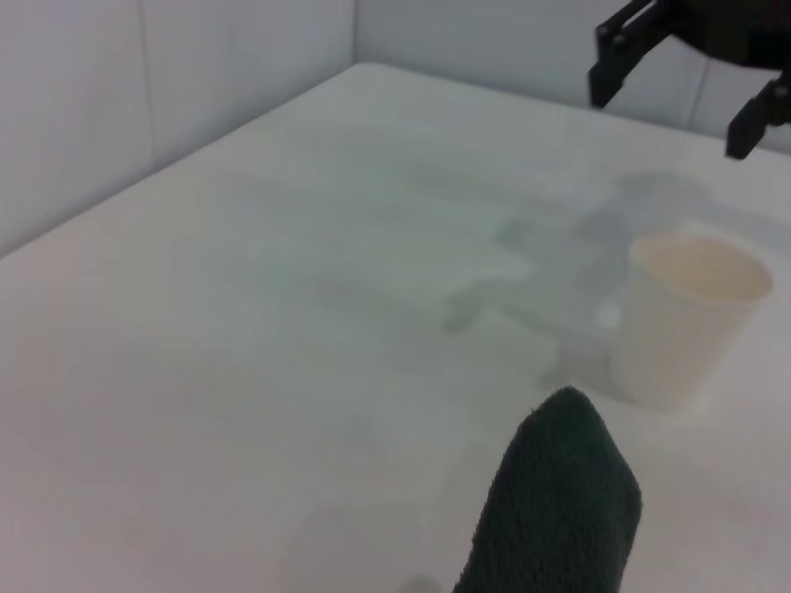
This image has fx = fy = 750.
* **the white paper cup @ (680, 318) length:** 96 mm
